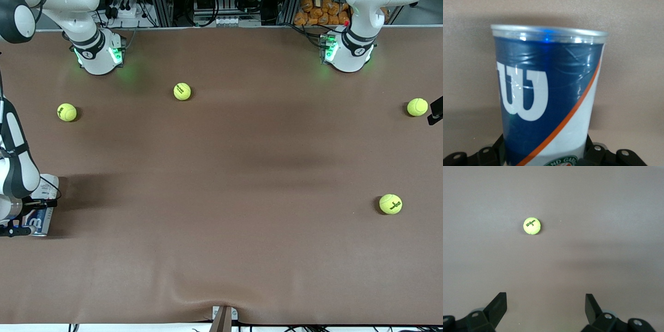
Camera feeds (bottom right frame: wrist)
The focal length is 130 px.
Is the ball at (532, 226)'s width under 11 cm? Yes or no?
yes
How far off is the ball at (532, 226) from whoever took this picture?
roughly 522 mm
